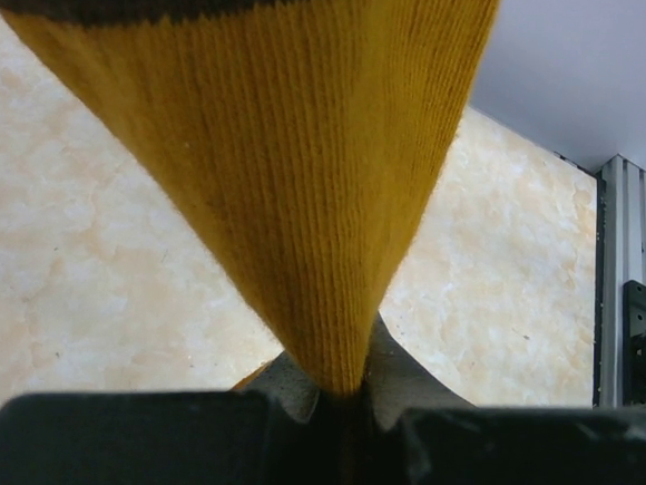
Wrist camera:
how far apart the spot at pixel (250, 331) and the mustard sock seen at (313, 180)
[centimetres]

35.0

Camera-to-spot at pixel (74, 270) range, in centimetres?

37.3

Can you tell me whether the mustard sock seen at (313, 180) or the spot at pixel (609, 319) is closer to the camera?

mustard sock seen at (313, 180)

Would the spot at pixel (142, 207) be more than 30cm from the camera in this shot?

yes

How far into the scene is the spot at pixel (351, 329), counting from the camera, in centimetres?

7.3

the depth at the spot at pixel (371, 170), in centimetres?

6.1

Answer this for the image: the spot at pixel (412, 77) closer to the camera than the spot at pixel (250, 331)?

yes

